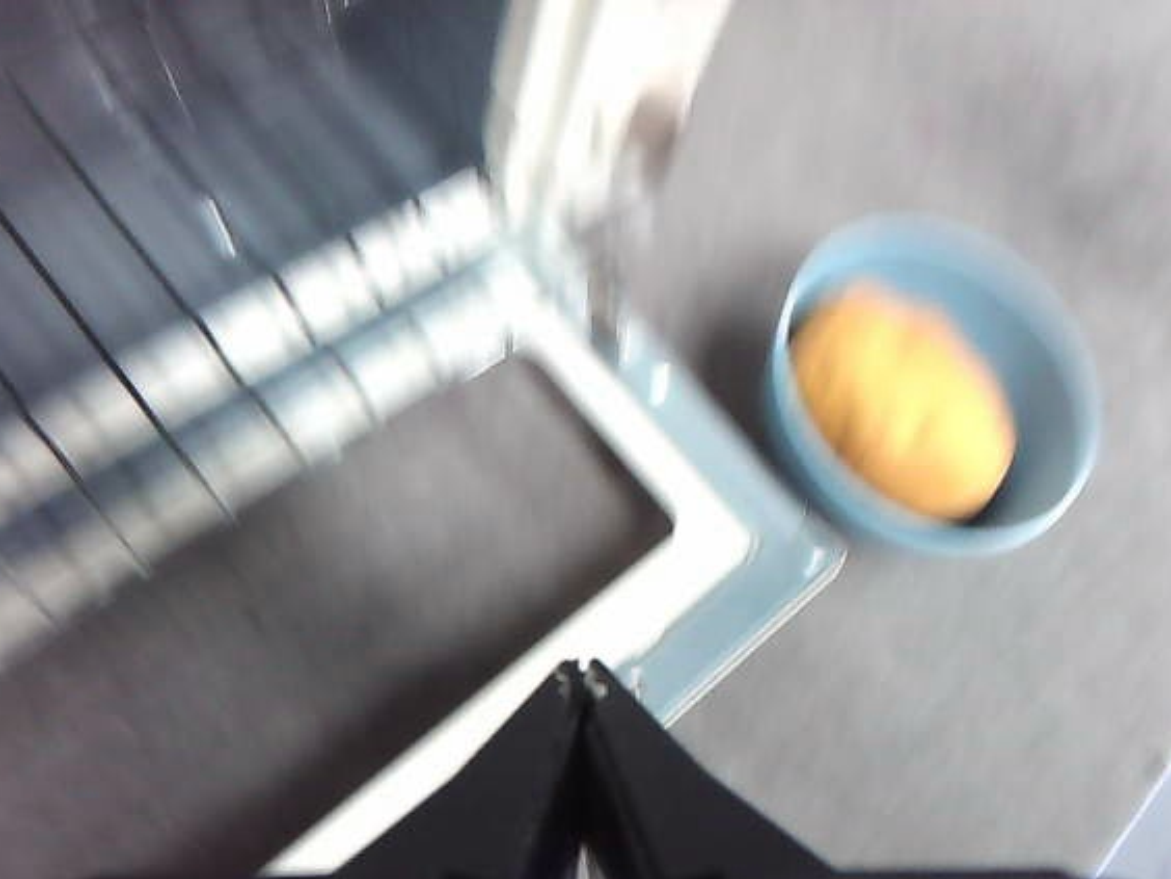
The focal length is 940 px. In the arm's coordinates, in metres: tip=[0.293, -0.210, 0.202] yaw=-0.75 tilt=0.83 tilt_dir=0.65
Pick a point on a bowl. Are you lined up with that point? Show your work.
Bowl: pixel (1055, 354)
Spot straight below the gripper: (473, 866)
Gap right in the picture ~ 0.204 m
Gap up in the picture ~ 0.175 m
Picture right, in the arm's axes = (cos(yaw), sin(yaw)) = (cos(-0.75), sin(-0.75)) = (0.732, -0.682)
Picture up, in the arm's axes = (-sin(yaw), cos(yaw)) = (0.682, 0.732)
Move = gap right * picture right + gap up * picture up = 0.204 * (0.732, -0.682) + 0.175 * (0.682, 0.732) = (0.269, -0.011) m
New position = tip + move = (0.293, -0.210) + (0.269, -0.011) = (0.562, -0.221) m
Distance to move = sqrt(0.269**2 + (-0.011)**2) = 0.269 m
Lined up (within 0.02 m)? 0.269 >= 0.02, so no
